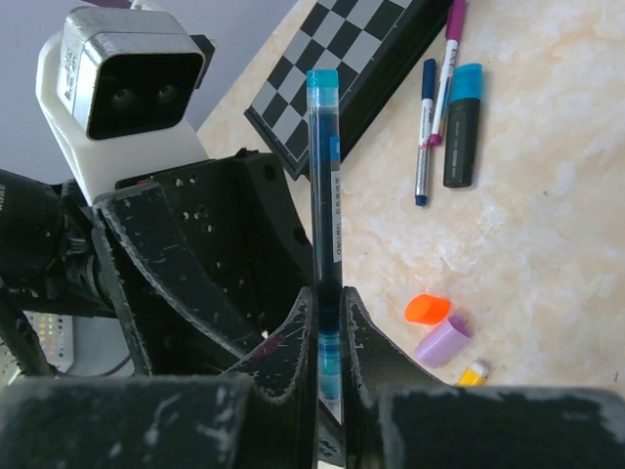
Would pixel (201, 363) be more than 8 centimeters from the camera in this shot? Yes.
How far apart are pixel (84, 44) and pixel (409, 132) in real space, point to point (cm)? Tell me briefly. Straight line: 30.4 centimeters.
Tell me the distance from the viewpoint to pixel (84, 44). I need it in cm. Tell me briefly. Looks like 14.5 centimeters.
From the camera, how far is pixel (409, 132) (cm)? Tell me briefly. 39.6 centimeters.
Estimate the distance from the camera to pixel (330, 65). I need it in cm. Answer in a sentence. It's about 44.2 centimeters away.
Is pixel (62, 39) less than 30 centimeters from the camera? Yes.
